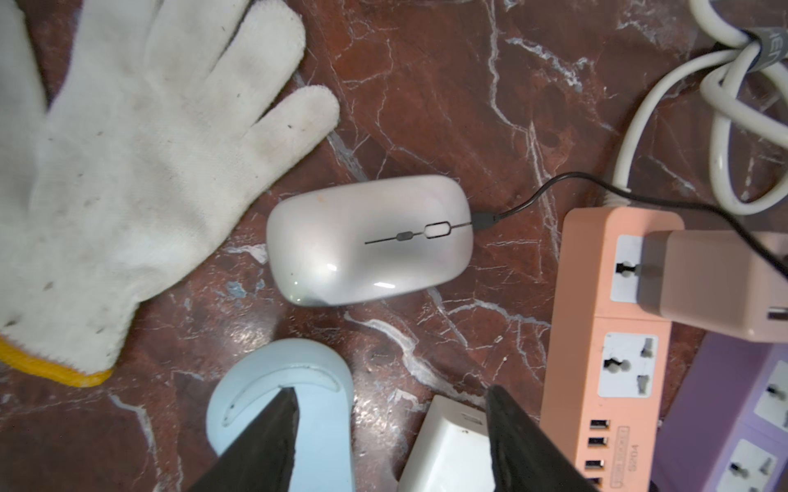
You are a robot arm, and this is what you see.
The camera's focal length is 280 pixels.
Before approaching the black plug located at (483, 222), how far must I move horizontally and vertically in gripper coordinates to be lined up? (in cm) 5.4cm to the right; 2.6cm up.
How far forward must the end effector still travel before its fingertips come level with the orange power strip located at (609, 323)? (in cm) 5.2cm.
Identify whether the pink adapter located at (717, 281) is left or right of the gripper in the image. Right.
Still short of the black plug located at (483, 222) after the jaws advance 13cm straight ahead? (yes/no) No.
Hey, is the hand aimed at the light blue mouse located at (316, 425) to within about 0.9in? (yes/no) No.
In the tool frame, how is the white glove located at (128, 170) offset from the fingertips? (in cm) 12.8cm to the left; 5.8cm up; 7.3cm forward.
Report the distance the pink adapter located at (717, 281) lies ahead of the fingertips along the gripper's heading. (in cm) 3.4cm.
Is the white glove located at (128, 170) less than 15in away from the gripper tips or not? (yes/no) Yes.
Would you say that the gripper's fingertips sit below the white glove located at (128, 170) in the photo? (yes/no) Yes.
